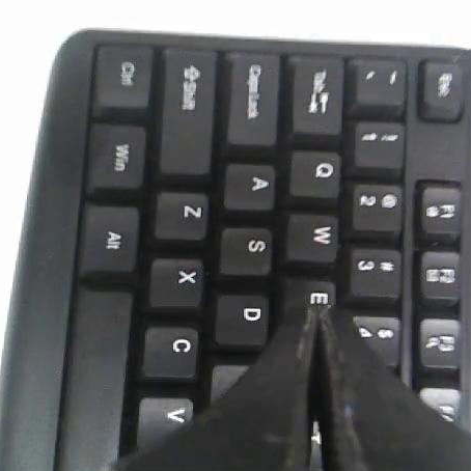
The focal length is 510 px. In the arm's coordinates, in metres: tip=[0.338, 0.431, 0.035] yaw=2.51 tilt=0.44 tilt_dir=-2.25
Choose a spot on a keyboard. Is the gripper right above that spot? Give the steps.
Keyboard: pixel (188, 157)
Going straight down, the gripper lands at: (311, 354)
Gap right in the image ≈ -0.037 m
Gap up in the image ≈ 0.056 m
Image right, in the arm's axes = (cos(yaw), sin(yaw)) = (cos(2.51), sin(2.51)) = (-0.807, 0.590)
Image up, in the arm's axes = (-sin(yaw), cos(yaw)) = (-0.590, -0.807)
Move = gap right × image right + gap up × image up = -0.037 × (-0.807, 0.590) + 0.056 × (-0.590, -0.807) = (-0.003, -0.067) m
New position = tip + move = (0.338, 0.431) + (-0.003, -0.067) = (0.335, 0.364) m
Distance to move = √((-0.003)² + (-0.067)²) = 0.067 m
Lined up (within 0.02 m)? 0.067 ≥ 0.02, so no
